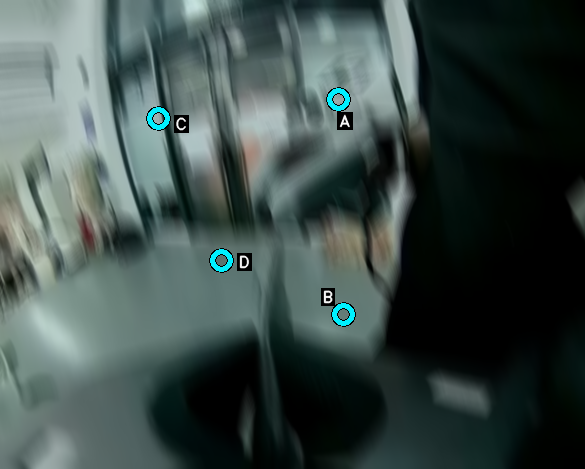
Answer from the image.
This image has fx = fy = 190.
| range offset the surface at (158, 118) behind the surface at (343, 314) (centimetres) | 49 |
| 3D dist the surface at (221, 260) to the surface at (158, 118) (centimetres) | 199 |
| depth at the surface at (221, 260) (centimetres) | 185 |
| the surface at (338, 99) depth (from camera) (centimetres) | 16 |
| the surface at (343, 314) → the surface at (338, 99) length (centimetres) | 136 |
